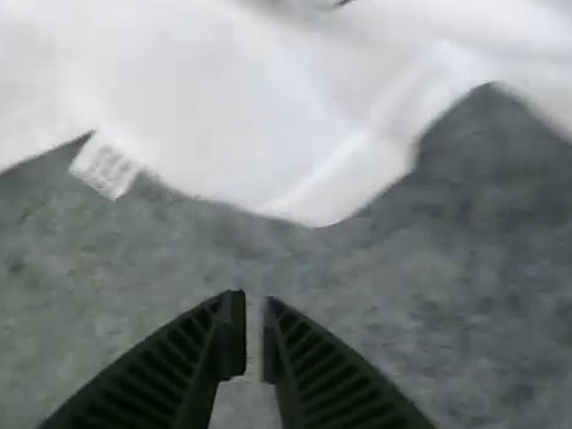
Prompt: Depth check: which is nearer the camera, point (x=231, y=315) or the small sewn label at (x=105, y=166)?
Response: point (x=231, y=315)

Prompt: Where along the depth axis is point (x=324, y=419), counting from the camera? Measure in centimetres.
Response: 9.1

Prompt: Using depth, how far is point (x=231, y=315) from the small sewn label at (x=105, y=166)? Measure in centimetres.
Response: 8.6

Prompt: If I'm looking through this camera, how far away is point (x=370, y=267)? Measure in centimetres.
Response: 19.5

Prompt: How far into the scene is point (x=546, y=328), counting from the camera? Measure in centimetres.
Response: 20.4

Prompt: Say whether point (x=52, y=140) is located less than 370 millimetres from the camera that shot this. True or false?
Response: true

